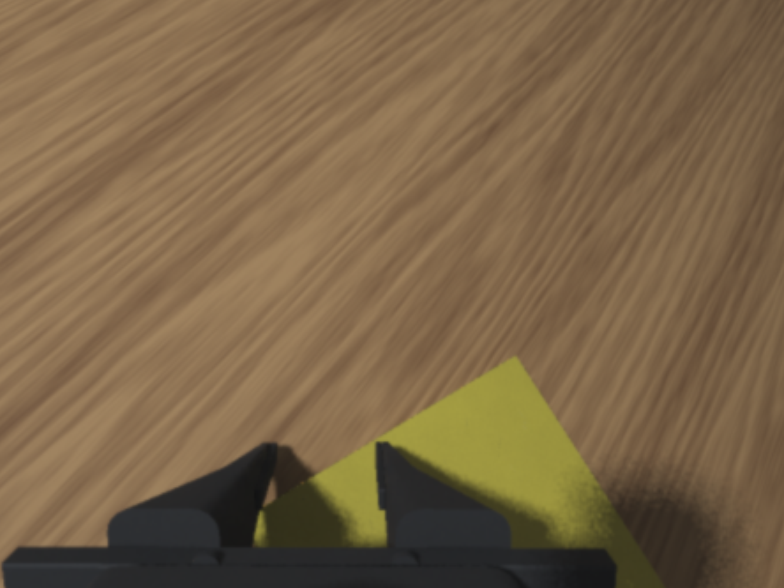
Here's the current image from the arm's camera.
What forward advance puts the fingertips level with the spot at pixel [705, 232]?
About 11cm along the axis.

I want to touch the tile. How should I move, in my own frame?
Move 5cm to the right, 1cm down and 1cm forward.

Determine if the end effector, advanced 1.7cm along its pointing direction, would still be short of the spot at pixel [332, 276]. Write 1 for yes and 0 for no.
1

